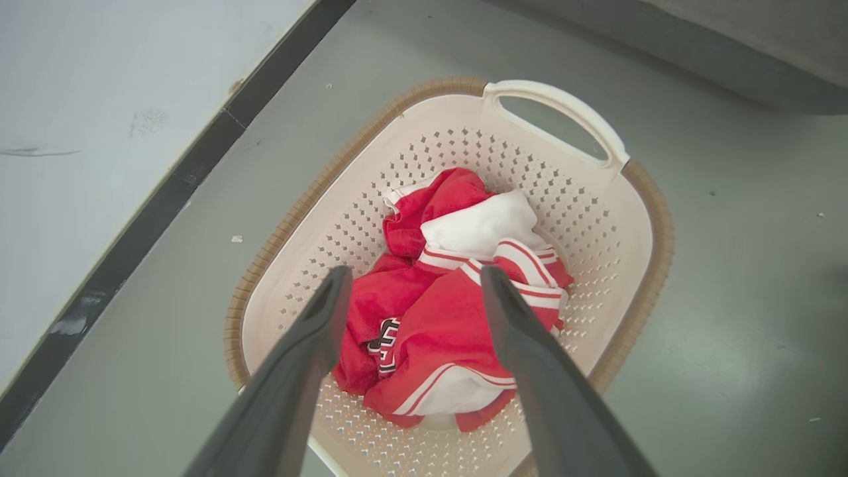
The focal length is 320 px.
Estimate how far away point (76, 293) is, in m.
0.39
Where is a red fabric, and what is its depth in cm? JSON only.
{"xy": [454, 193], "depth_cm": 30.5}
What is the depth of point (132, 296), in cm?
41.2
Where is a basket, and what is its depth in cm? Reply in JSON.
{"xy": [446, 128], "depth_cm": 29.2}
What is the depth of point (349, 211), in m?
0.29
